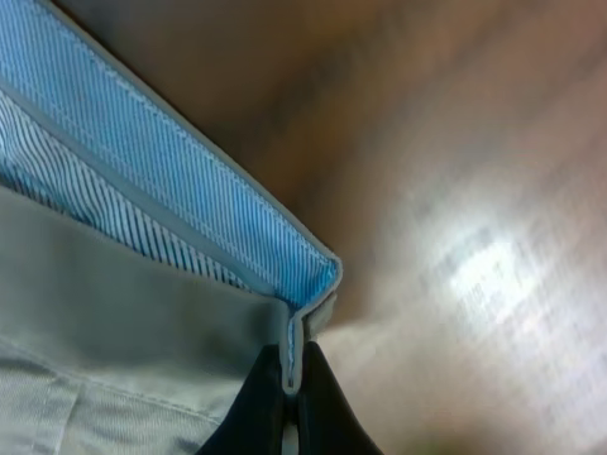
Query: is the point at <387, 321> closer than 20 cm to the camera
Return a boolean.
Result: True
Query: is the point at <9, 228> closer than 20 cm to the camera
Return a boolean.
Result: True
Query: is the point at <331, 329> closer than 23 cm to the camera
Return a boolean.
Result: True
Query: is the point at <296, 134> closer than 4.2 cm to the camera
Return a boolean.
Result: False
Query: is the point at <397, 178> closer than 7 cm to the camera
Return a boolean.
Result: False
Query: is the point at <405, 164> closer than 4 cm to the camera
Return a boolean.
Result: False
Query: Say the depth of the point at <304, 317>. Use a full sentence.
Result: The point at <304, 317> is at a depth of 9.8 cm.
